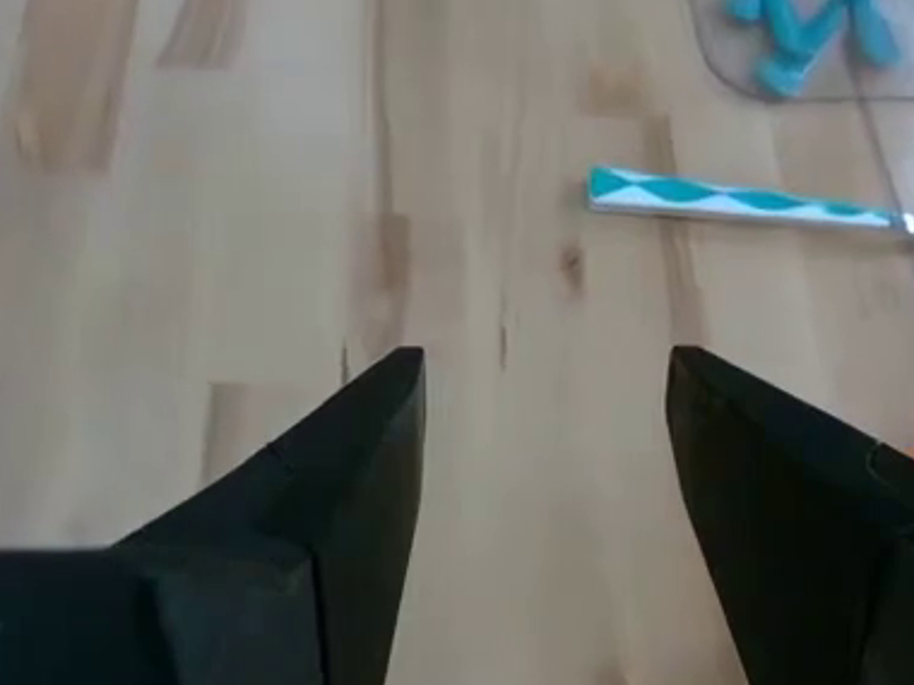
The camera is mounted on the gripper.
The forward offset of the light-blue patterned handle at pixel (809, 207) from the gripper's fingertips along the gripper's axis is 194 millimetres.
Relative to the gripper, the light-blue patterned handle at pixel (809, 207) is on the right.
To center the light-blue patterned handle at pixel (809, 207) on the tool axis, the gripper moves 112 millimetres right and 34 millimetres down.
